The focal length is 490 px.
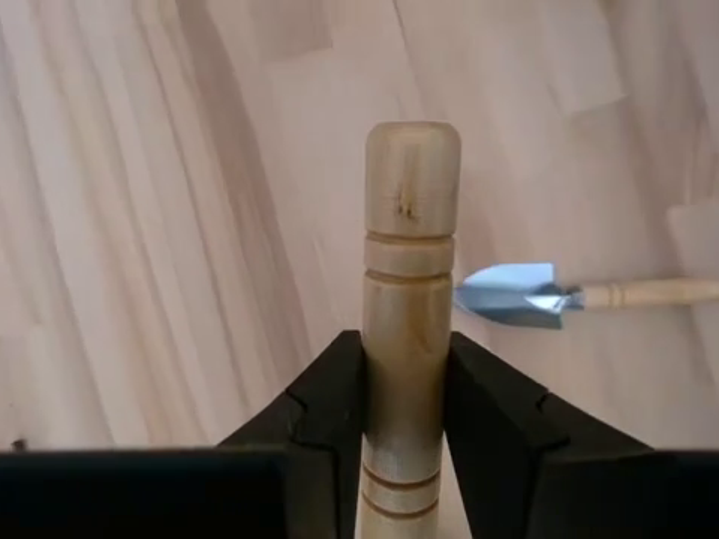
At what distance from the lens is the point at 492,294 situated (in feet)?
1.02

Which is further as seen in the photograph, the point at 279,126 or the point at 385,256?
the point at 279,126

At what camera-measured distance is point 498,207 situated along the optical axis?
32.1 cm

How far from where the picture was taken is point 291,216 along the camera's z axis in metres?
0.32

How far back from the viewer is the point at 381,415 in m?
0.09

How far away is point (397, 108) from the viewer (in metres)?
0.32

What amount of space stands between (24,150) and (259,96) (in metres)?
0.16

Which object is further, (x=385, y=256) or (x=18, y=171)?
(x=18, y=171)

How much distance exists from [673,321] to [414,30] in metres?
0.26

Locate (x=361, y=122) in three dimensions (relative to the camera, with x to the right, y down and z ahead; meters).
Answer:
(0.001, -0.097, 0.320)

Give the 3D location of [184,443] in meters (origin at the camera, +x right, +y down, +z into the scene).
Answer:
(-0.113, 0.113, 0.312)

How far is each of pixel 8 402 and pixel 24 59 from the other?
0.737 ft

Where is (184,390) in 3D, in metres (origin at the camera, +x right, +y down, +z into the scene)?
(-0.113, 0.078, 0.313)

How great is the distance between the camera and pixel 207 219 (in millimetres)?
316

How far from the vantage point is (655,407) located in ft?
1.05

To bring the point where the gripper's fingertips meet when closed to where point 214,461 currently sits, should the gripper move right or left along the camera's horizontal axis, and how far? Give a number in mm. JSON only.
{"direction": "left", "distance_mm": 21}

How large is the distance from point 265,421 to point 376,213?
4.2cm

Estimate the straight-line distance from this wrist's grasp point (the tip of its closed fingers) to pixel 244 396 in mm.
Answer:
230

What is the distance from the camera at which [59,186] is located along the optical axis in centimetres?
31.5

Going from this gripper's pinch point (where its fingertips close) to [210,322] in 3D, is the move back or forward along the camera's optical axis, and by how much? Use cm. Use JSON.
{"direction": "forward", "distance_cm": 20.5}

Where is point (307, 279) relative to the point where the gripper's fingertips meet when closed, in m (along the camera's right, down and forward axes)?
(-0.044, -0.014, 0.207)

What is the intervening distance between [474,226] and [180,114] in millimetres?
207

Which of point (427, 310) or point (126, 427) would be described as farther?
point (126, 427)

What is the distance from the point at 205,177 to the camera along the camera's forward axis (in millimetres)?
317

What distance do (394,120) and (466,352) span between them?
0.841 ft
